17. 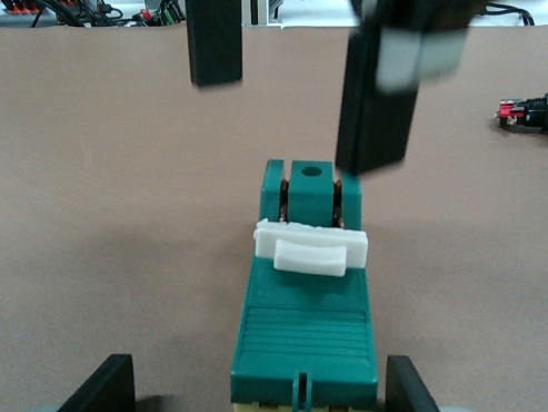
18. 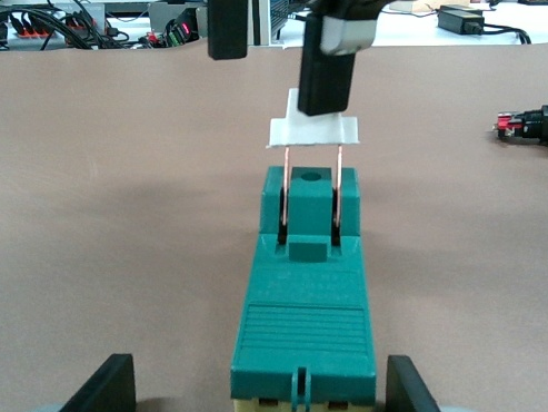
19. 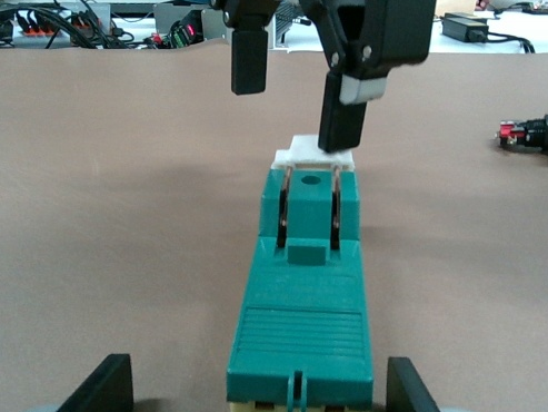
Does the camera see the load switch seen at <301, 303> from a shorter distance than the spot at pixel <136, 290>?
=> yep
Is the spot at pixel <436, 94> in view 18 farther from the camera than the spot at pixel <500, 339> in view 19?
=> yep
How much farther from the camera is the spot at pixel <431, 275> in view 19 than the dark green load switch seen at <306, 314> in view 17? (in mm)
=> 66 millimetres
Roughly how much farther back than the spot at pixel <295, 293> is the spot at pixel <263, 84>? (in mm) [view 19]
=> 134 millimetres
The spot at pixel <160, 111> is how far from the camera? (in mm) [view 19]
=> 421 millimetres
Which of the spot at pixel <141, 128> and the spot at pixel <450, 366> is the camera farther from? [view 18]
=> the spot at pixel <141, 128>
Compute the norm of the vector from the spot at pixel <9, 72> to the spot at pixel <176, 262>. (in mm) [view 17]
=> 401 millimetres
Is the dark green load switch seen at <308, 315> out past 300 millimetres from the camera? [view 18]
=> nope
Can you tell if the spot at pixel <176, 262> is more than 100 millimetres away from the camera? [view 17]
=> yep
